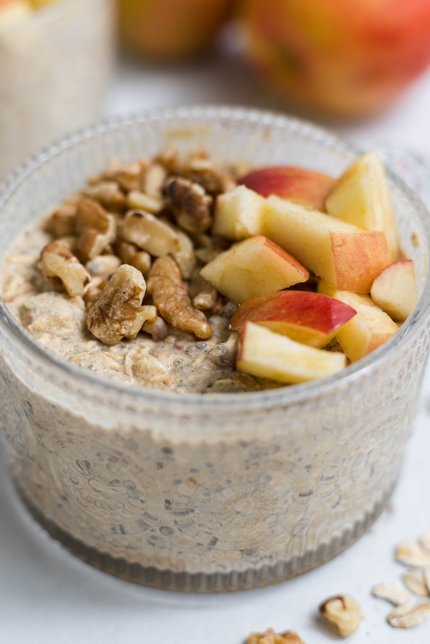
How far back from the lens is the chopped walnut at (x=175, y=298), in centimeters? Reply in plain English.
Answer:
25.3 centimetres or so.
